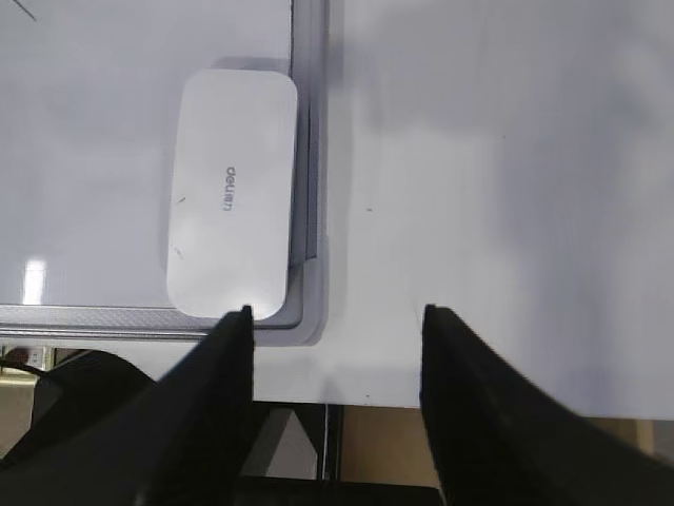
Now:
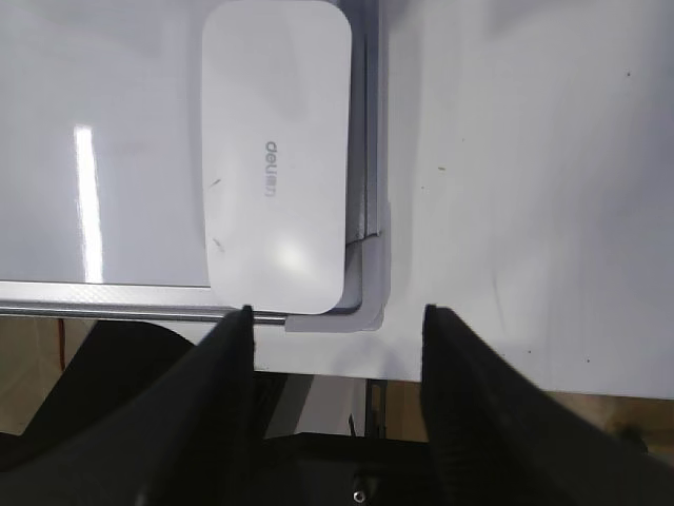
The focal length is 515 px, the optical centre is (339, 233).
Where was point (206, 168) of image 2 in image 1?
[175, 188]
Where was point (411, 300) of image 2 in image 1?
[345, 326]
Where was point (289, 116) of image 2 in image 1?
[247, 149]
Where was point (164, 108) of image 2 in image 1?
[141, 152]
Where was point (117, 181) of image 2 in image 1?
[90, 211]
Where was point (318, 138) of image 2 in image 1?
[270, 166]
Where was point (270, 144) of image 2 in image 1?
[230, 169]
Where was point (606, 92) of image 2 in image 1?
[492, 154]
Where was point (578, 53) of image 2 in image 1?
[470, 126]
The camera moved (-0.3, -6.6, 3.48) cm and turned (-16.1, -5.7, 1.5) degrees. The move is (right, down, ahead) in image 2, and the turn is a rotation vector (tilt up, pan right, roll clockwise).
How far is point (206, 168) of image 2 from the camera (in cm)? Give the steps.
Match in image 1: (175, 188)
Lens distortion: small
With the camera's turn undone = (175, 188) rotated by (16.1, 5.7, -1.5) degrees = (218, 42)
Disparity in y = 42 - 168 = -126 px
Pixels from centre = 42 - 233 = -191 px
Depth = (focal length * move down - pixels from centre * move ahead) / disparity = (515 * (-6.6) - (-191) * 3.48) / (-126) = (-3399 - (-664.68)) / (-126) = -2734.32 / (-126) = 21.7 cm
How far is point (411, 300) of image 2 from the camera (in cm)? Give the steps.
Match in image 1: (345, 326)
Lens distortion: small
With the camera's turn undone = (345, 326) rotated by (16.1, 5.7, -1.5) degrees = (397, 179)
Disparity in y = 179 - 300 = -121 px
Pixels from centre = 179 - 233 = -54 px
Depth = (focal length * move down - pixels from centre * move ahead) / disparity = (515 * (-6.6) - (-54) * 3.48) / (-121) = (-3399 - (-187.92)) / (-121) = -3211.08 / (-121) = 26.5 cm
